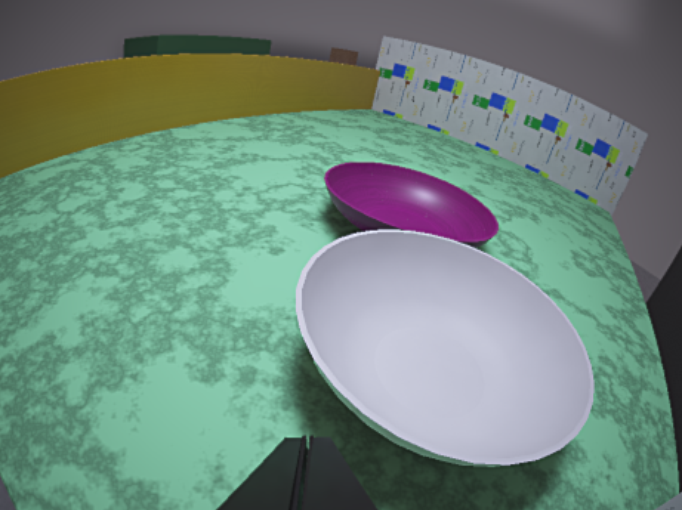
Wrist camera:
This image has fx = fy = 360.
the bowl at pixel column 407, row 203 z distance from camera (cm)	42.4
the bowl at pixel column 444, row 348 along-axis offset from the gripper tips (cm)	13.8
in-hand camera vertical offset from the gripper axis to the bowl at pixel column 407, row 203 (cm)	up: 8.9
